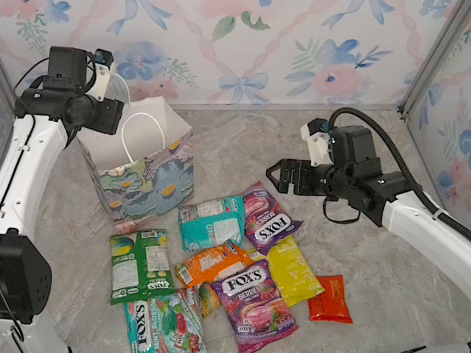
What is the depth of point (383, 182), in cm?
61.7
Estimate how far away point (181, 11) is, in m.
1.035
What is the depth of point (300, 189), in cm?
75.8
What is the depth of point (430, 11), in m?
1.028
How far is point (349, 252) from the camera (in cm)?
94.6
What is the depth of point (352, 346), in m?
0.817
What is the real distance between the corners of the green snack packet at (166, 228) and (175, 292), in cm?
14.9
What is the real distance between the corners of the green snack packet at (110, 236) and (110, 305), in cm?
15.5
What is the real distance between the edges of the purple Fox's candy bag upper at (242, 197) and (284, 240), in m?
0.138
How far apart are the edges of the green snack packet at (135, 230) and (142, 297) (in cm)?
14.9
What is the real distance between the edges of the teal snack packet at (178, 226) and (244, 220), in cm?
15.2
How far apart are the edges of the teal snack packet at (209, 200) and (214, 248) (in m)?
0.117
